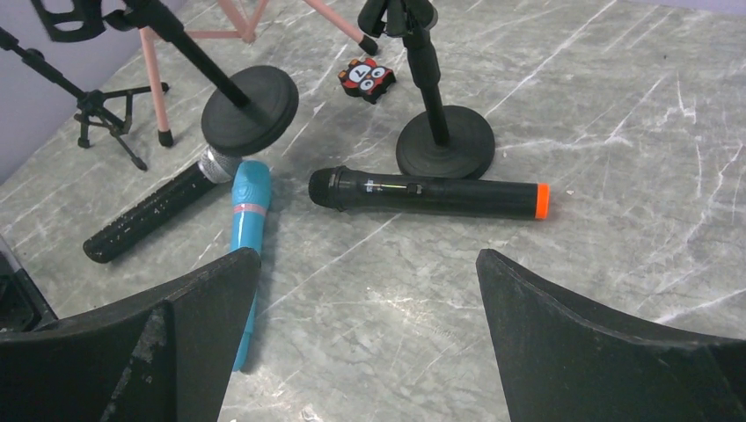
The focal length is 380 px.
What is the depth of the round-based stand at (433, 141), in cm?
42.0
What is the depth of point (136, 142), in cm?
61.8
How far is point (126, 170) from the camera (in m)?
0.593
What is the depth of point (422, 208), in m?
0.385
